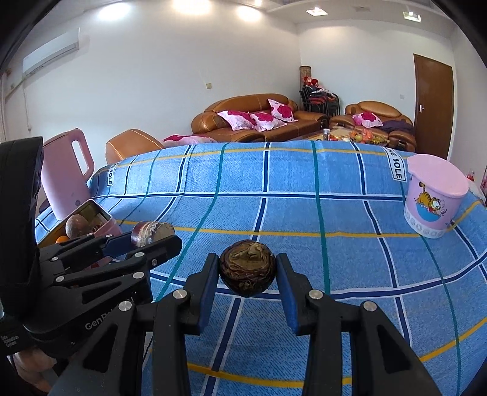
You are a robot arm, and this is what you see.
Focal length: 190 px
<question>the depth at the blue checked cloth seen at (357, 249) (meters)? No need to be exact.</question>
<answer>0.18 meters</answer>
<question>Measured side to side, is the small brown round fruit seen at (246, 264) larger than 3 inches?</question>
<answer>No</answer>
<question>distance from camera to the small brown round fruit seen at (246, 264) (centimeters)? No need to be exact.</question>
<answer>11 centimeters</answer>
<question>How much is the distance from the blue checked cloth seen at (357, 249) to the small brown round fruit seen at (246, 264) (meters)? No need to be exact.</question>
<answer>0.14 meters</answer>
